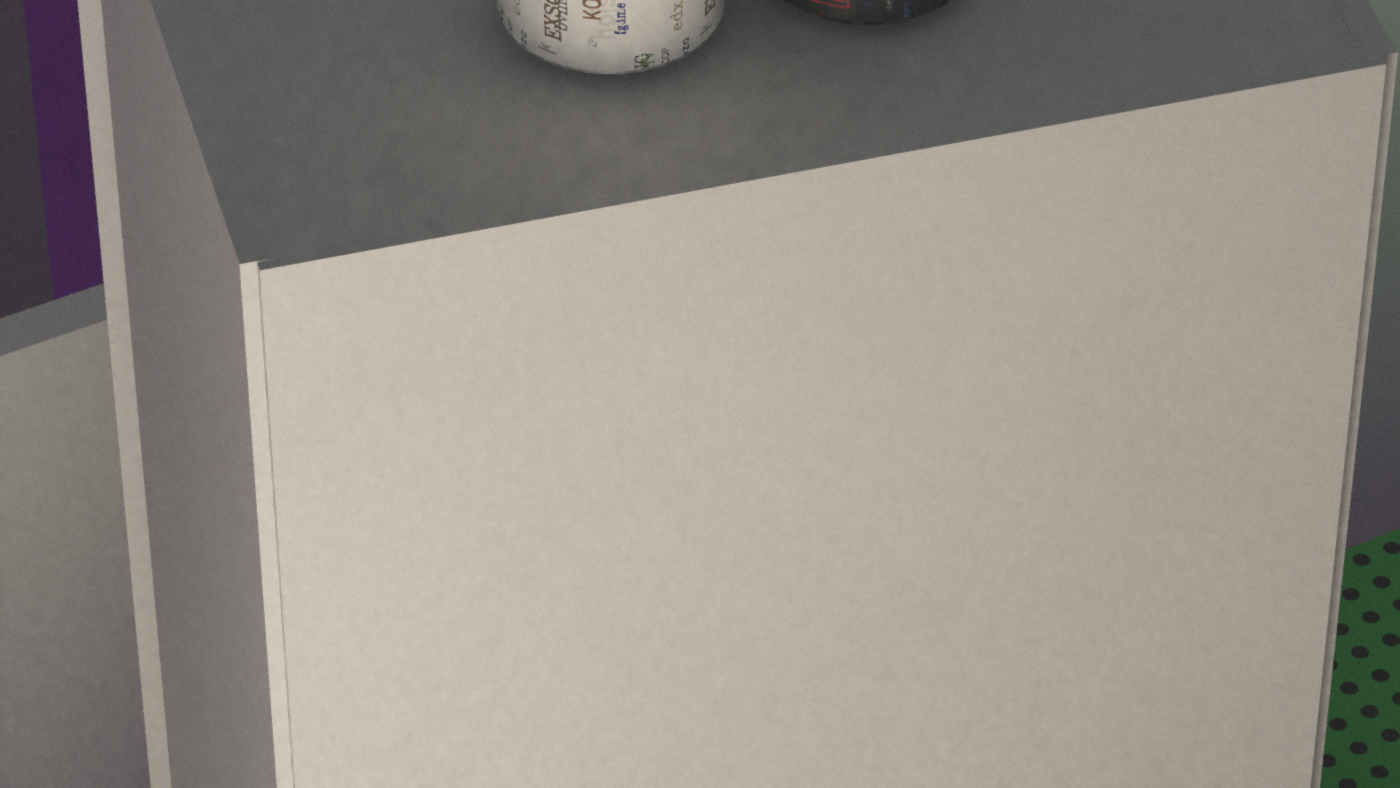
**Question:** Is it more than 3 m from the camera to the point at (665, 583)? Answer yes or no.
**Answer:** No

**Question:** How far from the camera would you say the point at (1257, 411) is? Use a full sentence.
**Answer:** Looking through the camera, the point at (1257, 411) is about 1.74 m away.

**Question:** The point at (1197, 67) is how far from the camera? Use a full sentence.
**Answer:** In camera coordinates, the point at (1197, 67) has a depth of 1.65 m.

